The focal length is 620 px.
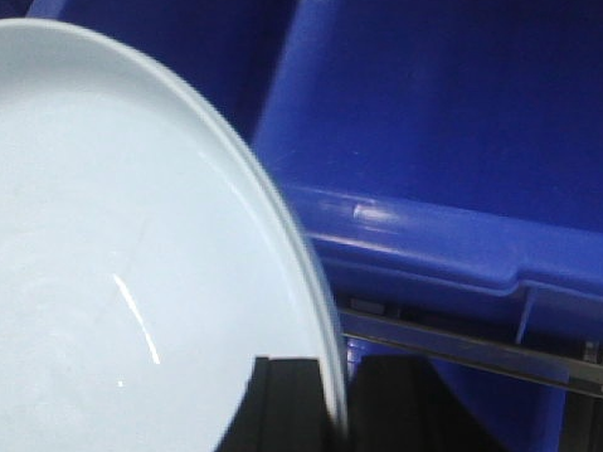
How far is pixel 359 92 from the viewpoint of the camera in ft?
1.473

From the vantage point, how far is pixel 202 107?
122 millimetres

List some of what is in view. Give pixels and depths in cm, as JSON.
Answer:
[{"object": "large pale blue-white plate", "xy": [86, 292], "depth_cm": 15.4}]

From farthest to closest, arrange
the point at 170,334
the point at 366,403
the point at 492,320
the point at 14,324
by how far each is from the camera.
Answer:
1. the point at 492,320
2. the point at 14,324
3. the point at 170,334
4. the point at 366,403

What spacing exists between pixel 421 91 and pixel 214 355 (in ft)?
1.118

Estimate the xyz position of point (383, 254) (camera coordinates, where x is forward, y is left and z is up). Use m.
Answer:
(0.214, -0.028, -0.010)

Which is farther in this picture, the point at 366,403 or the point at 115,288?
the point at 115,288

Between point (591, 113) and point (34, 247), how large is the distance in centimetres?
36.2

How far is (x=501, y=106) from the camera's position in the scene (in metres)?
0.419

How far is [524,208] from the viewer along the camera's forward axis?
0.390 meters

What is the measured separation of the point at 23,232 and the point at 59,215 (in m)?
0.013

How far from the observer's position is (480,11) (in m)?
0.451

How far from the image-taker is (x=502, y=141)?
41.0cm

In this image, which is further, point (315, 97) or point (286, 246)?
point (315, 97)

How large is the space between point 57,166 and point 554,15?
15.40 inches

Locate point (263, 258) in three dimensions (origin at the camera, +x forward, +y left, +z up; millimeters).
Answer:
(134, 8, -7)

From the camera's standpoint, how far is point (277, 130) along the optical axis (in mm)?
451

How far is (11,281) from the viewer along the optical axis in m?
0.164
